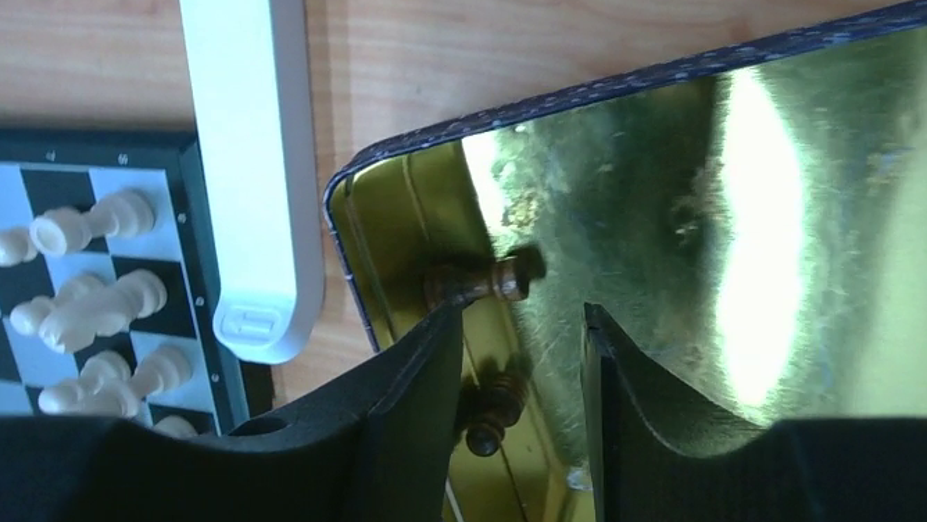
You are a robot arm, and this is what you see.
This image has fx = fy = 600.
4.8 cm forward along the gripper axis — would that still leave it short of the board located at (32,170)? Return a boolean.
True
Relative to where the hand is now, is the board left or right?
That's left.
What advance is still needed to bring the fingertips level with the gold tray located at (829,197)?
3.8 cm more.
